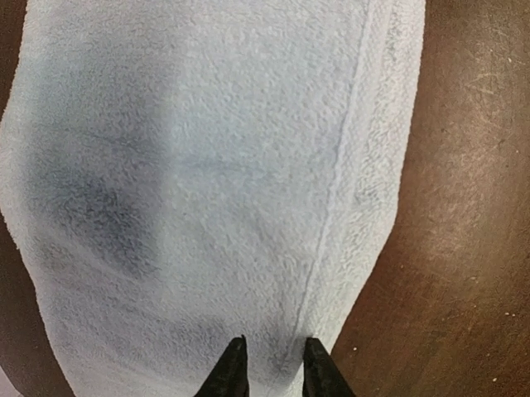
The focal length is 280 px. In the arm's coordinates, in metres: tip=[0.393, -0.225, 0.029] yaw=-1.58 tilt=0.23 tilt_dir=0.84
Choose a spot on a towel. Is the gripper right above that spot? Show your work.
Towel: at (203, 152)
Spot straight below the gripper: (279, 331)
Gap right in the image ≈ -0.026 m
Gap up in the image ≈ 0.070 m
Image right, in the arm's axes = (cos(yaw), sin(yaw)) = (cos(-1.58), sin(-1.58)) = (-0.009, -1.000)
Image up, in the arm's axes = (-sin(yaw), cos(yaw)) = (1.000, -0.009)
Move = gap right × image right + gap up × image up = -0.026 × (-0.009, -1.000) + 0.070 × (1.000, -0.009) = (0.070, 0.025) m
New position = tip + move = (0.393, -0.225) + (0.070, 0.025) = (0.463, -0.200) m
Length of the move = √(0.070² + 0.025²) = 0.074 m
Lined up (within 0.02 m)? 0.074 ≥ 0.02, so no
